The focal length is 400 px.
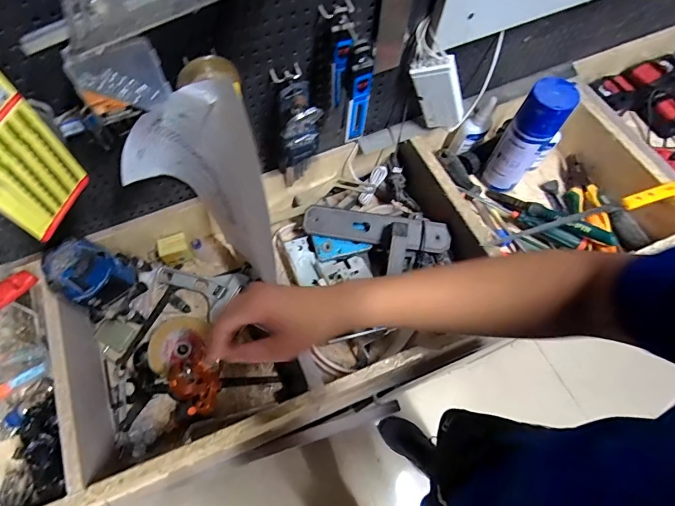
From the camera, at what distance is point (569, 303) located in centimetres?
39.0

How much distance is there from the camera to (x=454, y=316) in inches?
15.88

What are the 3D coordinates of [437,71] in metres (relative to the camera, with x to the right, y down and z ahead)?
(0.131, -0.242, 0.544)

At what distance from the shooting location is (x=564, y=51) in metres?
0.751

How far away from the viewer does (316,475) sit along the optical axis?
134.8cm

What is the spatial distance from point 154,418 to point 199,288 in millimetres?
208

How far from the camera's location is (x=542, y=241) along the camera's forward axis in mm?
709

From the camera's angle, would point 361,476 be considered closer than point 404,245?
No

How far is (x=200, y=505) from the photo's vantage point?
1.282 meters

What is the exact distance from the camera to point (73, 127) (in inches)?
16.12

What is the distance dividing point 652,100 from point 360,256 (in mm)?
661

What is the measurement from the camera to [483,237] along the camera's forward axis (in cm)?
60.4

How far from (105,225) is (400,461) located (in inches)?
50.25

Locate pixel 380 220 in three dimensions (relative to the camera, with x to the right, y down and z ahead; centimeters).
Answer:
(6.7, -5.3, 65.2)

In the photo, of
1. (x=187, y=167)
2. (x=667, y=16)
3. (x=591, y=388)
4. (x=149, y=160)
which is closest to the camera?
(x=149, y=160)

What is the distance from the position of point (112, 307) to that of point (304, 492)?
1070 millimetres

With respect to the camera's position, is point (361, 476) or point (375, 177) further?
point (361, 476)

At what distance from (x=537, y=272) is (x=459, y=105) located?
0.331 metres

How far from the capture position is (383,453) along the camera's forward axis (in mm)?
1423

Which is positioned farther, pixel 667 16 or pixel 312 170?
pixel 667 16

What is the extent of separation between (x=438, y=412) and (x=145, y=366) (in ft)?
3.708

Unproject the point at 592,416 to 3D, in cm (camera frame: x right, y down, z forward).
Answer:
(80.8, 52.3, 136.5)

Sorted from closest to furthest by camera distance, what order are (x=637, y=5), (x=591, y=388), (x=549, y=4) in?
1. (x=549, y=4)
2. (x=637, y=5)
3. (x=591, y=388)
